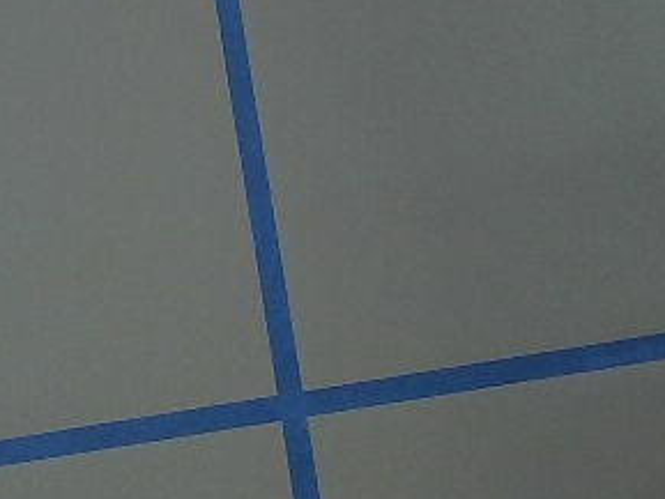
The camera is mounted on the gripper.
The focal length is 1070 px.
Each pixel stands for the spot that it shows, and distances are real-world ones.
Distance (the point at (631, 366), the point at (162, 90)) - 8.5 in
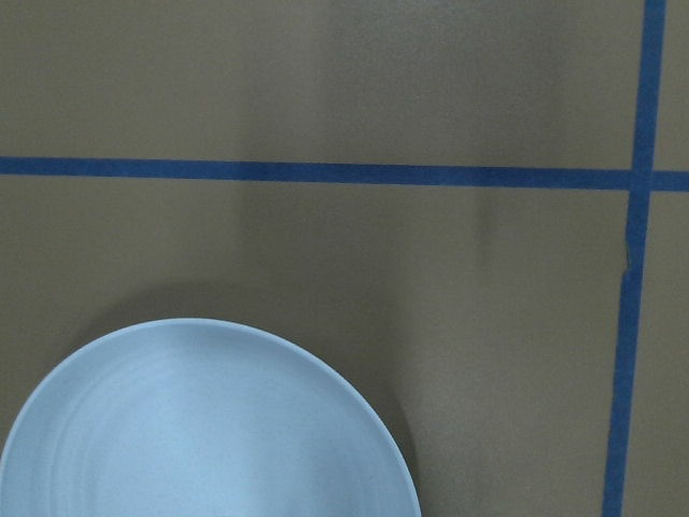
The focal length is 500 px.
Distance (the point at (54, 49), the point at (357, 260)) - 8.0 in
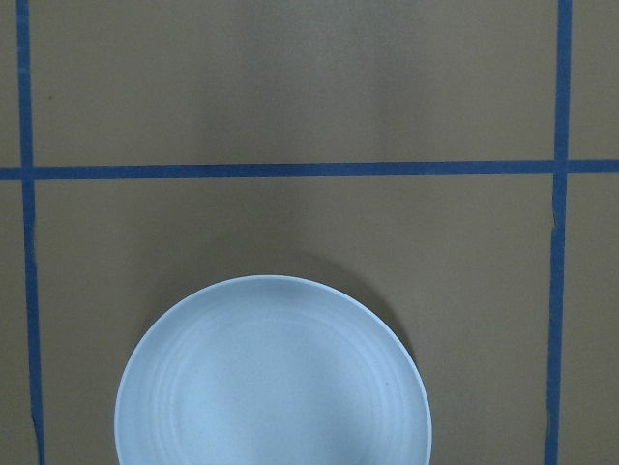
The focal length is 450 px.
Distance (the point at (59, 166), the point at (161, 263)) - 4.3 in
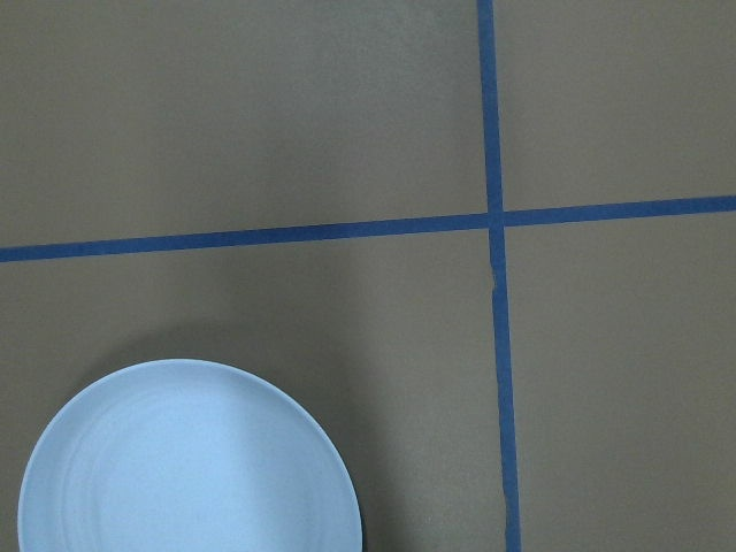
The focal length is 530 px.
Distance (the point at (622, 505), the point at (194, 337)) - 12.1 in
